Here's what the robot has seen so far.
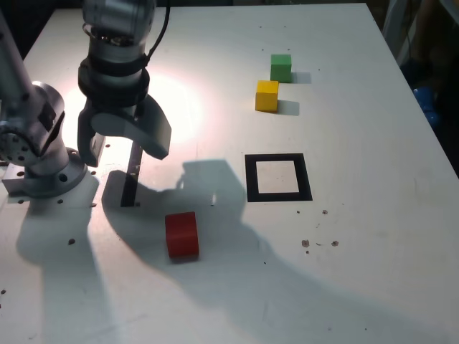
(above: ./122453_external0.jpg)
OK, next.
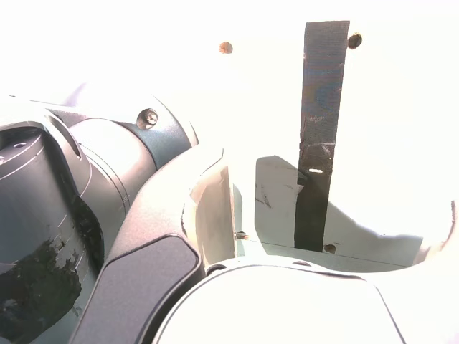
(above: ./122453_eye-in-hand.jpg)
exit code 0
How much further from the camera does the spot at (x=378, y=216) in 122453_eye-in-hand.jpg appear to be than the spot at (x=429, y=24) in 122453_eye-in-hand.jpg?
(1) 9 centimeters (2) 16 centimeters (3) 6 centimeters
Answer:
(3)
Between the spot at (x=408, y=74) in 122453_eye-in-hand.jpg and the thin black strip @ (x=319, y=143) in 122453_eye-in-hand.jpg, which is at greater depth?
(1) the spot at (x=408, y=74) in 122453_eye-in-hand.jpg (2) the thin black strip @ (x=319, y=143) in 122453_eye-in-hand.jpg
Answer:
(2)
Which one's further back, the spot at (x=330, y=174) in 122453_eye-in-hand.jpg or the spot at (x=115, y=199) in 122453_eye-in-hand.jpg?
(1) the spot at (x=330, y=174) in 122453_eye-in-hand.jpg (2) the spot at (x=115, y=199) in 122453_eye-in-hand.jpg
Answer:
(1)
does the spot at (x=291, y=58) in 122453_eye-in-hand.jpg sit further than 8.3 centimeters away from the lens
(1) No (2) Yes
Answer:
(2)
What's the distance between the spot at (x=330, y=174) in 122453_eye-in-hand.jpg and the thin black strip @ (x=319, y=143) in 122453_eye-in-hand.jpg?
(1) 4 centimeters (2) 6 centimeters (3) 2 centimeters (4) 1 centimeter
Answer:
(3)
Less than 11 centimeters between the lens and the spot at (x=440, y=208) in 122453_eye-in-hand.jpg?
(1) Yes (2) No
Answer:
(2)
